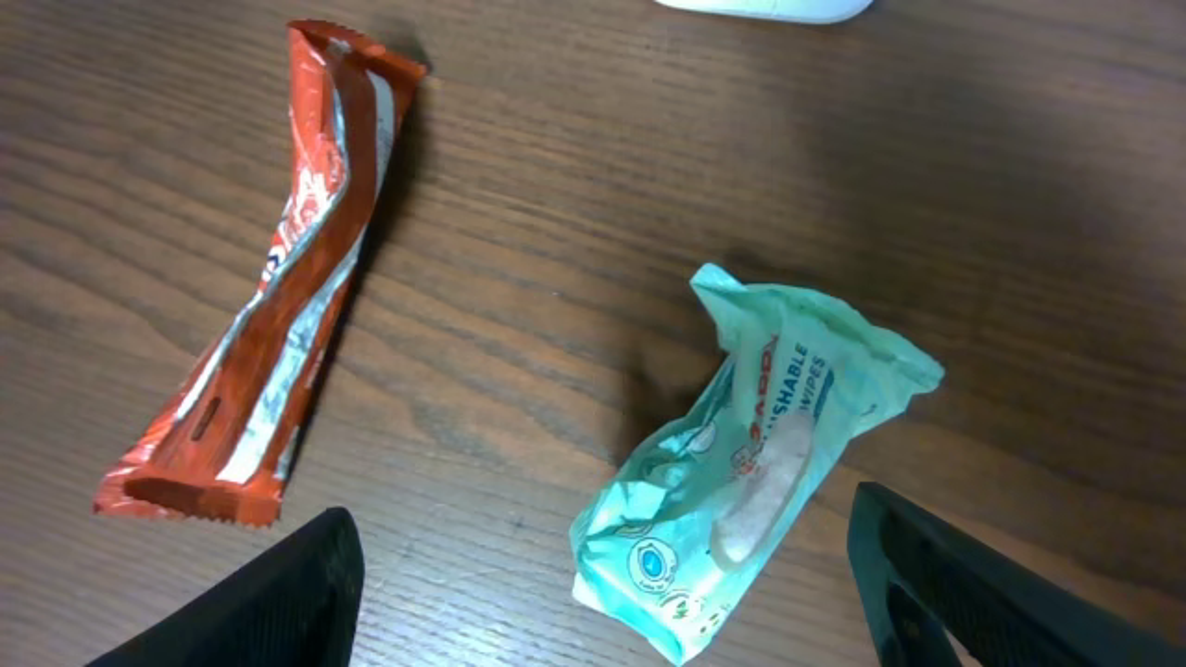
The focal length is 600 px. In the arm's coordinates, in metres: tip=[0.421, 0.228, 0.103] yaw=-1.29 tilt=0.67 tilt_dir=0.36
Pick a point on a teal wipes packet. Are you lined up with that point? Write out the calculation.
Teal wipes packet: pixel (677, 534)
Spot straight below the gripper: (603, 522)
Gap right in the picture ≈ 0.020 m
Gap up in the picture ≈ -0.003 m
Picture right, in the arm's axes = (cos(yaw), sin(yaw)) = (cos(-1.29), sin(-1.29)) = (0.277, -0.961)
Picture up, in the arm's axes = (-sin(yaw), cos(yaw)) = (0.961, 0.277)
Move = gap right · picture right + gap up · picture up = 0.020 · (0.277, -0.961) + (-0.003) · (0.961, 0.277) = (0.003, -0.020) m
Goal = tip + move = (0.421, 0.228) + (0.003, -0.020) = (0.424, 0.208) m
Distance to move = √(0.003² + (-0.020)²) = 0.02022 m
Lined up (within 0.02 m)? 0.02022 ≥ 0.02, so no
